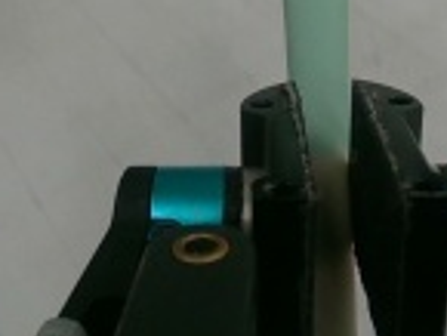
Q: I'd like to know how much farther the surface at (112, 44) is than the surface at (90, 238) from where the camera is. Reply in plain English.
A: By about 0.049 metres.
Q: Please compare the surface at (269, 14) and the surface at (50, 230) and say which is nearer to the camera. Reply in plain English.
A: The nearer one is the surface at (50, 230).
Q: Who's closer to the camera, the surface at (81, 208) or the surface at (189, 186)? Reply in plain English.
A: The surface at (189, 186) sits closer.
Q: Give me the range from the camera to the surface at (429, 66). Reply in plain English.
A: About 0.199 metres from the camera.
